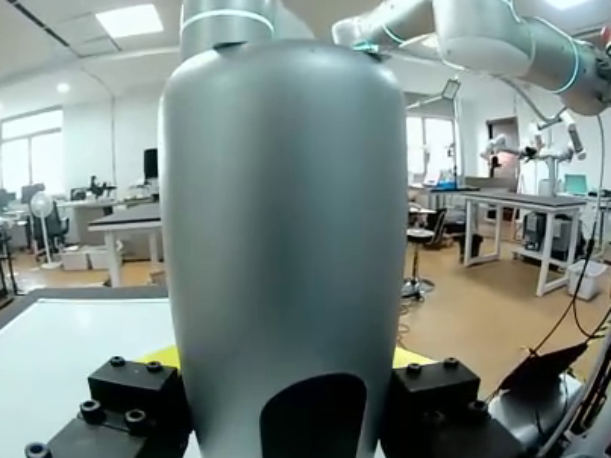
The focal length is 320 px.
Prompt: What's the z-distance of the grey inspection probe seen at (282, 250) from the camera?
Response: Roughly 5.9 centimetres.

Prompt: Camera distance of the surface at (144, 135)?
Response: Looks like 447.2 centimetres.

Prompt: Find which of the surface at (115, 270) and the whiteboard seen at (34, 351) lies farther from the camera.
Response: The surface at (115, 270) lies farther out.

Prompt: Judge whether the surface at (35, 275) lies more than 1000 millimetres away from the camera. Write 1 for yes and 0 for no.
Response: 1

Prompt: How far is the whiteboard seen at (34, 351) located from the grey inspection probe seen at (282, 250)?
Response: Approximately 47.6 centimetres.

